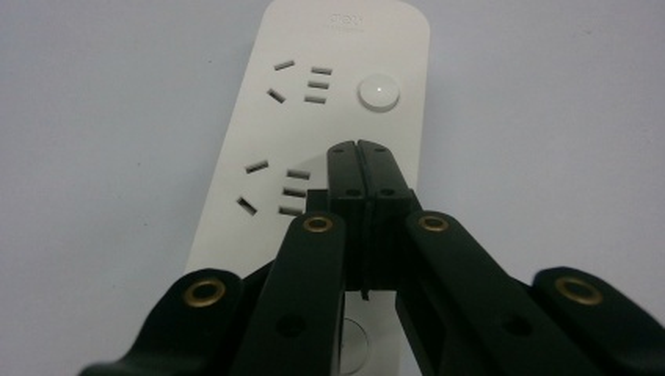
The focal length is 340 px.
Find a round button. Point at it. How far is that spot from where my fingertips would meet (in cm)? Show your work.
Where the fingertips would meet: at (347, 173), depth ≈ 10.8 cm
Round button: at (377, 91), depth ≈ 12.3 cm
Forward = object depth − fingertip depth = 12.3 − 10.8 = 1.5 cm
Right of the fingertips ≈ 1.1 cm
Down from the fingertips ≈ -3.0 cm
Straight-line distance = √(forward² + right² + down²) = √(1.5² + 1.1² + (-3.0)²) = 3.5 cm
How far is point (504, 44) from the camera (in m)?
0.17
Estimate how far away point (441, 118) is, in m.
0.16
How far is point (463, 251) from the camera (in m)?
0.07
